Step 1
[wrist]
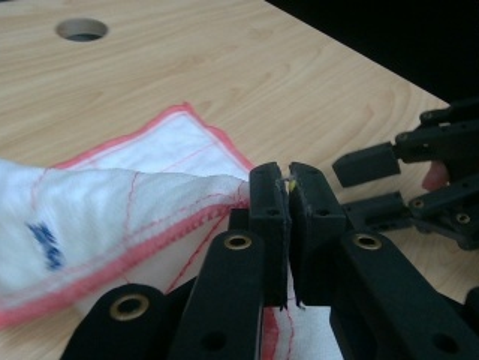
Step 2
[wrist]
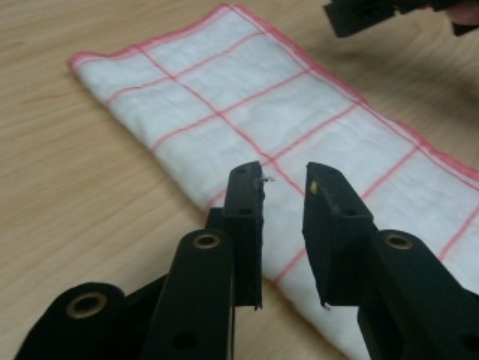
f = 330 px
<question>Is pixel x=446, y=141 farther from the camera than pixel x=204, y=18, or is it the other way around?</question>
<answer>pixel x=204, y=18</answer>
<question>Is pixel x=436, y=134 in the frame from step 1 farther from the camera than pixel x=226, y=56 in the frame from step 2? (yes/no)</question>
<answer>no</answer>
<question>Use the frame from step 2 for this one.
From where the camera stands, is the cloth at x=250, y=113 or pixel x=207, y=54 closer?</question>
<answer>the cloth at x=250, y=113</answer>
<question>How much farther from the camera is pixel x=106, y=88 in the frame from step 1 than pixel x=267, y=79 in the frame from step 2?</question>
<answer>7.0 centimetres</answer>
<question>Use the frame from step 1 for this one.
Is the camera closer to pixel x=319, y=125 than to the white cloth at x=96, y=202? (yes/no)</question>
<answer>no</answer>
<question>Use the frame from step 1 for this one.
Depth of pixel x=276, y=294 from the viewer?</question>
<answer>approximately 7.9 centimetres</answer>
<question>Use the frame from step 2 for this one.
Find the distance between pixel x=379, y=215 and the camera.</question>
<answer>approximately 16.5 centimetres</answer>
